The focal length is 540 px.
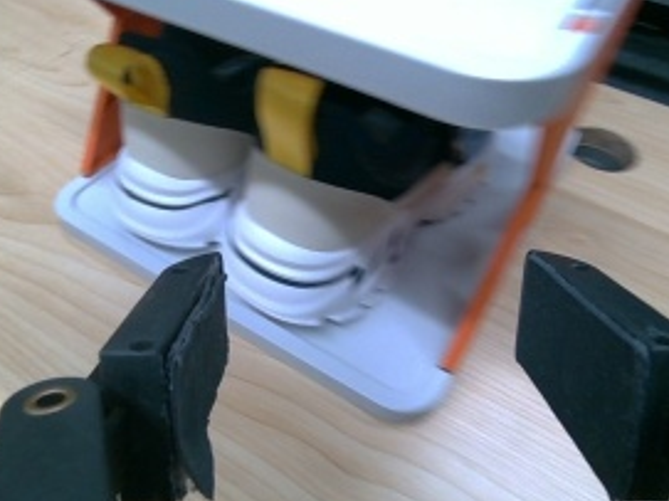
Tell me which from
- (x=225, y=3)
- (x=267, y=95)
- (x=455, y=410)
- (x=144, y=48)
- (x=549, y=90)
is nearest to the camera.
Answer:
(x=549, y=90)

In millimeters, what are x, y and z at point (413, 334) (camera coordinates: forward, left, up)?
(261, -38, -41)

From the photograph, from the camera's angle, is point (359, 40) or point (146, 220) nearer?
point (359, 40)

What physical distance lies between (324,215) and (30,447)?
0.593 ft

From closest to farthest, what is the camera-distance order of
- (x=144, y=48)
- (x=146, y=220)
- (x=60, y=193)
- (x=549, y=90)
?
1. (x=549, y=90)
2. (x=144, y=48)
3. (x=146, y=220)
4. (x=60, y=193)

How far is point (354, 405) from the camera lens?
24.6cm

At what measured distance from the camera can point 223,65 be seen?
0.732ft

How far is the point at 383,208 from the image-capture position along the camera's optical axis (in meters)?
0.238

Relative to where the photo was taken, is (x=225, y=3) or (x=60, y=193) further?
(x=60, y=193)

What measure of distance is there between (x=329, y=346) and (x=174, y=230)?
0.327ft

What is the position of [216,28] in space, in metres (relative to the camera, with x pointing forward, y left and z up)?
(0.172, 0.038, 0.071)

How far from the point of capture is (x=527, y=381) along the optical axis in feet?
0.846

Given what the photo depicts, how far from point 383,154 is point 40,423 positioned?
15.6cm

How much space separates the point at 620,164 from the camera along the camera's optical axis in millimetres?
364

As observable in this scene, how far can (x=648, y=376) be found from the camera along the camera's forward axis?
6.9cm

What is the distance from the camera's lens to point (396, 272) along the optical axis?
28.7 centimetres

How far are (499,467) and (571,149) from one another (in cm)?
23.4

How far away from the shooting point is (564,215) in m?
0.330

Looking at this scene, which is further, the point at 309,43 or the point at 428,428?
the point at 428,428

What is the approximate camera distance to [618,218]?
0.331 metres

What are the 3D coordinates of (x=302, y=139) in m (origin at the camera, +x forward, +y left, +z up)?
(0.203, 0.012, 0.042)

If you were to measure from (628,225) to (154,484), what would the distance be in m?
0.329
